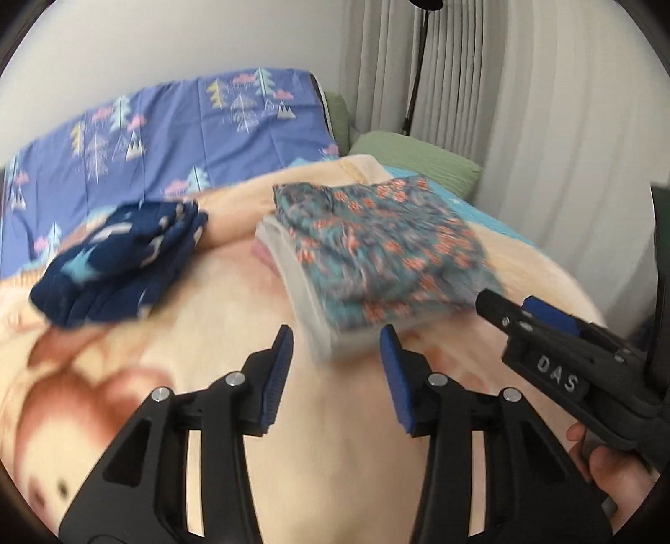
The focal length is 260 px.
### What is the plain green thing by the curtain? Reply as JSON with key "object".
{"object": "pillow"}

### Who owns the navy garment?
The photo can't show who owns it.

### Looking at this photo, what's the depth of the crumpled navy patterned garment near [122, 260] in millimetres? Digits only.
184

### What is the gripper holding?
The gripper isn't holding anything; its jaws are open and empty.

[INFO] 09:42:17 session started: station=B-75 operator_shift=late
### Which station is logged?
The logged station is B-75.

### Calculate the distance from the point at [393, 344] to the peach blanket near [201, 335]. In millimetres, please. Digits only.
191

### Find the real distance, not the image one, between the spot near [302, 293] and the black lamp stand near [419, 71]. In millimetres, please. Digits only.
1136

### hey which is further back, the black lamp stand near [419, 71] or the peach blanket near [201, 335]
black lamp stand

